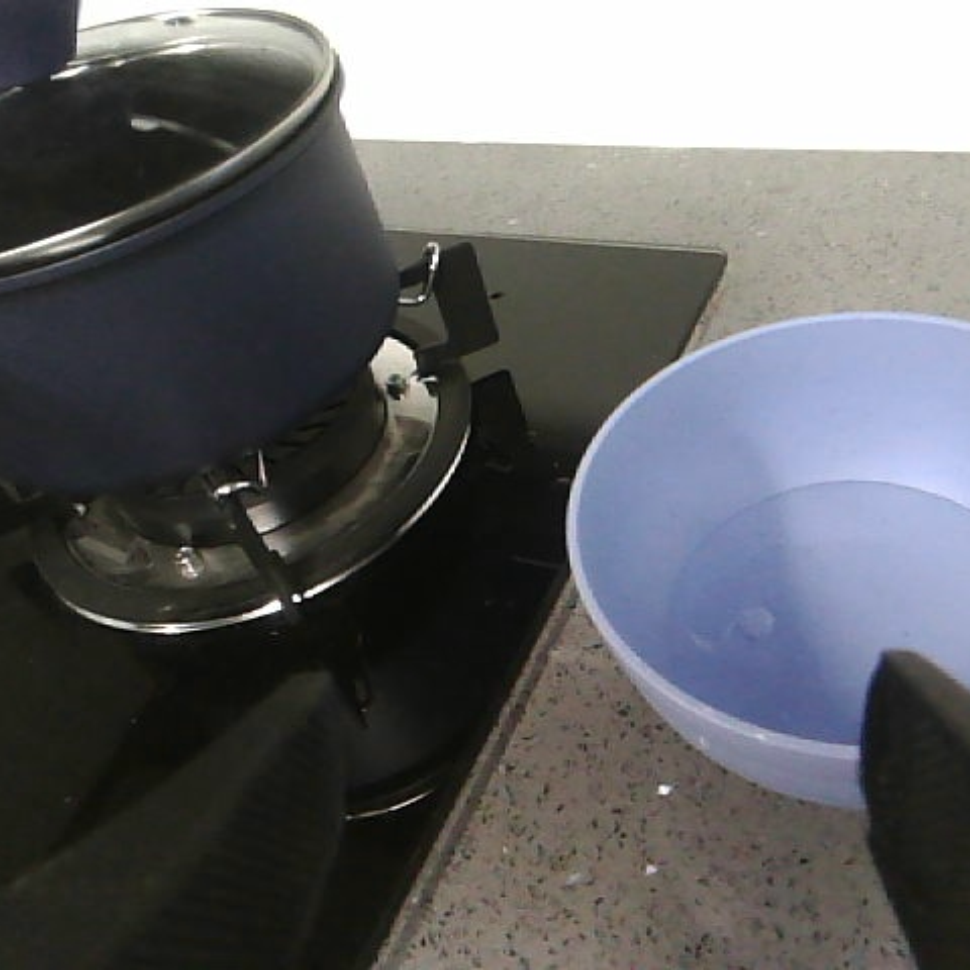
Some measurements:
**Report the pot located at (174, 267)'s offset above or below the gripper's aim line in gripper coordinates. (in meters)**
Up: 0.026 meters.

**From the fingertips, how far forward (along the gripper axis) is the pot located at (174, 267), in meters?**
0.173 meters.

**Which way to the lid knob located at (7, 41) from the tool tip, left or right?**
Left.

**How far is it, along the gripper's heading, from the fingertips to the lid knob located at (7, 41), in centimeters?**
21.6 centimeters.

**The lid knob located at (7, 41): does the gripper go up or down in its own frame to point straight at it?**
Up.

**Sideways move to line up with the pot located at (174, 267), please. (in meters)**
Left: 0.114 meters.

